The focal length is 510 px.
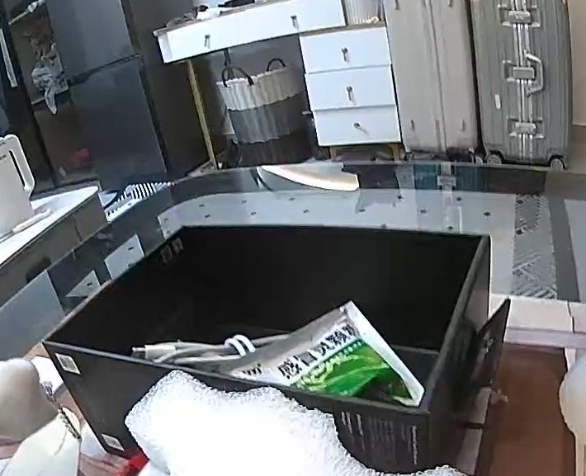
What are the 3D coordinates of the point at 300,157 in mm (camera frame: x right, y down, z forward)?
(36, -414, 2592)

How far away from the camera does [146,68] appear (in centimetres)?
254.0

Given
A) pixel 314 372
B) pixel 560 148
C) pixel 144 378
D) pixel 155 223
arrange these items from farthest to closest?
pixel 560 148 > pixel 155 223 > pixel 314 372 > pixel 144 378

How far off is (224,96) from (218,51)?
24.8 centimetres

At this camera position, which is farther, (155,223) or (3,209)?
(3,209)

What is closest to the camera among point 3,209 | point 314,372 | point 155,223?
point 314,372

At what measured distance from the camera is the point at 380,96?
222.1 centimetres

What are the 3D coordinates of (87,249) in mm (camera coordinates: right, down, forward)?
(-269, 3, 633)

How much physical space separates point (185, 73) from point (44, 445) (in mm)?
2704

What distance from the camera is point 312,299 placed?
1.031 feet

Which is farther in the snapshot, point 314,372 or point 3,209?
point 3,209

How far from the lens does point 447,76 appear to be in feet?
6.656

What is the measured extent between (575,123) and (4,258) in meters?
2.507

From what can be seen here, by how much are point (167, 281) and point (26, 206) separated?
118.7 centimetres

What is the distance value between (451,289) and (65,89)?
3.183 m

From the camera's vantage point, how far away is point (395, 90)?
2172 millimetres

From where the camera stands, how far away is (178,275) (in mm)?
330

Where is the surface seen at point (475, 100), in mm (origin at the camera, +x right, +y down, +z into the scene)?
(767, -639, 2078)

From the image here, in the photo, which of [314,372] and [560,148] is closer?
[314,372]

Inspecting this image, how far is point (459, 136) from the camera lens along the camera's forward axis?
2151 millimetres

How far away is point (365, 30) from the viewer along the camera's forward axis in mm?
2084

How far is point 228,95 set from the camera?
250.5 cm

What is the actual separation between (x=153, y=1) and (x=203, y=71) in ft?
1.682
